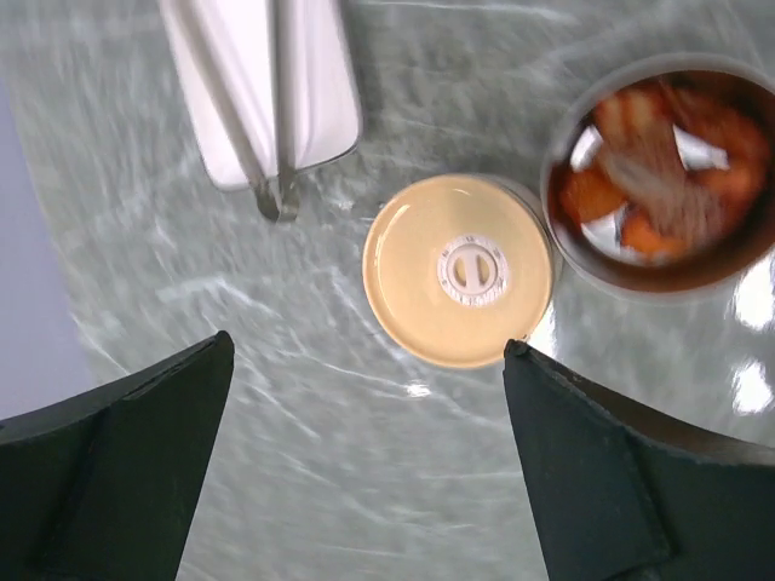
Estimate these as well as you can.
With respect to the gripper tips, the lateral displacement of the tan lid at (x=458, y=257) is 2 inches to the right.
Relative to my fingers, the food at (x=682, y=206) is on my right.
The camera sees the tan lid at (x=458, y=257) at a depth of 11 inches.
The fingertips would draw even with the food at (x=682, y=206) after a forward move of 5 inches.
